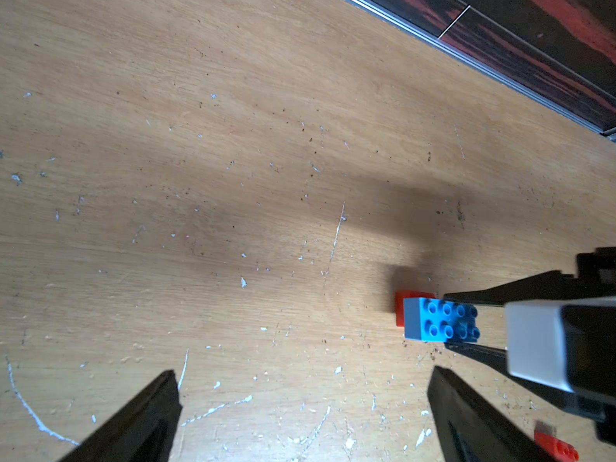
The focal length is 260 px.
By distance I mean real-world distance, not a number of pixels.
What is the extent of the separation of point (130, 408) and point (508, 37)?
0.600 m

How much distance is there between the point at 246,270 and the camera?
0.217 meters

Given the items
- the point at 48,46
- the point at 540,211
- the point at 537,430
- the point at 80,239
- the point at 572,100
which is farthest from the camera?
the point at 572,100

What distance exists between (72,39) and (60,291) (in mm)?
191

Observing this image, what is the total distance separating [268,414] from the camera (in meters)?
0.198

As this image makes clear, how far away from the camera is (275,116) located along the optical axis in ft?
0.872

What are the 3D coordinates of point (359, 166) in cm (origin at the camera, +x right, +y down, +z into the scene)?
(5.7, -6.6, 29.1)

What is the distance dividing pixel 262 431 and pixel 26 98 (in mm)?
289

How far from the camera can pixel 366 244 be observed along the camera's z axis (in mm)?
269

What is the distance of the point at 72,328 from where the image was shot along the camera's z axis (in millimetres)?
165

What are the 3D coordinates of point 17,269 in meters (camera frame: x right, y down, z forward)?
(-0.187, 0.023, 0.162)

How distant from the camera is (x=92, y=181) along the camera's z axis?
190 millimetres

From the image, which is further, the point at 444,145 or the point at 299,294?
the point at 444,145

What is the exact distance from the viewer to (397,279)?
273 mm

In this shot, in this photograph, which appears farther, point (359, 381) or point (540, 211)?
point (540, 211)

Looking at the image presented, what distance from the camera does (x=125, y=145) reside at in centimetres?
20.5

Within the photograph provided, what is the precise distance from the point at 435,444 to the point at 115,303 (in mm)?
199

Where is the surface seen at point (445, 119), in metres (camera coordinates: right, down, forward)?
(0.191, -0.145, 0.372)

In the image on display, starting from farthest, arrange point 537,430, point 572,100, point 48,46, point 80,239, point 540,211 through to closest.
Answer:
point 572,100 > point 540,211 > point 537,430 > point 48,46 > point 80,239

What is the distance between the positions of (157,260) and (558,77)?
68.3 cm

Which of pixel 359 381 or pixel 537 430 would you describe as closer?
pixel 359 381

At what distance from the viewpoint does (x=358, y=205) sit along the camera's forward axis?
277 millimetres

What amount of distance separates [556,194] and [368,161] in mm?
363
